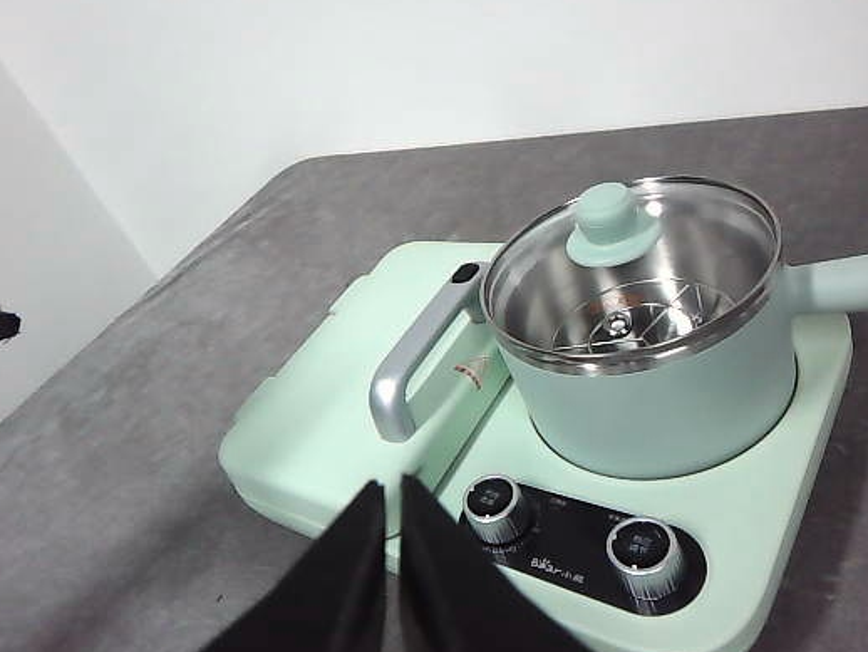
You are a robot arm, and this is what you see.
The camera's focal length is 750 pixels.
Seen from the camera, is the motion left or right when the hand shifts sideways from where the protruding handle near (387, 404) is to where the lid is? Right
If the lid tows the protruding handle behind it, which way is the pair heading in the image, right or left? Right
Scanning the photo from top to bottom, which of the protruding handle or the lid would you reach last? The protruding handle
